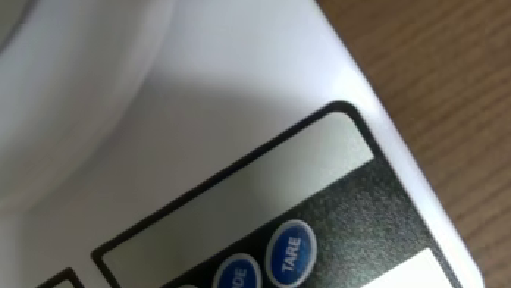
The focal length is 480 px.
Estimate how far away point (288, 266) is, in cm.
10.8
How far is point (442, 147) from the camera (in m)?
0.122
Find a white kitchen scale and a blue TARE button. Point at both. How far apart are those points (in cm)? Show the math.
White kitchen scale: at (247, 209), depth: about 10.7 cm
Blue TARE button: at (292, 246), depth: about 10.7 cm
Difference across the image: about 1.3 cm
Depth difference = 10.7 - 10.7 = 0.0 cm
Distance = sqrt(difference across the image^2 + depth difference^2) = sqrt(1.3^2 + 0.0^2) = 1.3 cm
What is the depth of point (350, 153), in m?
0.105
